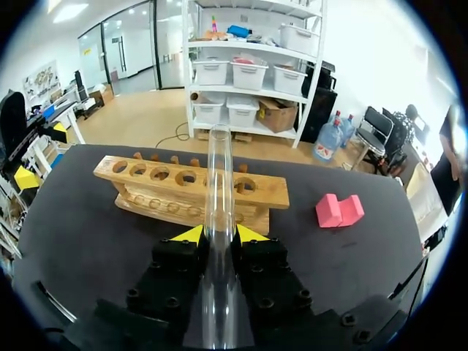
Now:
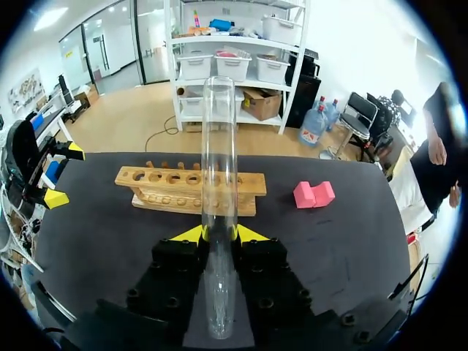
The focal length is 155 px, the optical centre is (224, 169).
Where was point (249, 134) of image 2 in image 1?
[263, 146]
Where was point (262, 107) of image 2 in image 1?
[278, 118]
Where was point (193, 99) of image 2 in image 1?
[206, 106]
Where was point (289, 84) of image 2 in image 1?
[305, 96]
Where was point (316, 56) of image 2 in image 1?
[333, 69]
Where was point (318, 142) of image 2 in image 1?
[332, 159]
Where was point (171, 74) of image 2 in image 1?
[186, 80]
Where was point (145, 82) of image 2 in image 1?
[160, 88]
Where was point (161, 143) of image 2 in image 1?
[171, 149]
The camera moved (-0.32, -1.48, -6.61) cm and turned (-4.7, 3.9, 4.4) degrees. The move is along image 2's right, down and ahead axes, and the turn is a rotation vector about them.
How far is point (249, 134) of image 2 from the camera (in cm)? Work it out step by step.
In image 1: (263, 146)
Lens distortion: small
With the camera's turn undone = (263, 146) rotated by (4.7, -3.9, -4.4) degrees = (250, 131)
Parallax in y = 131 - 134 = -3 px, too small to triangulate
Depth ~ 163.3 cm
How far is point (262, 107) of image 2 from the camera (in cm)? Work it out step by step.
In image 1: (278, 118)
Lens distortion: too large to triangulate
Depth ~ 138.8 cm
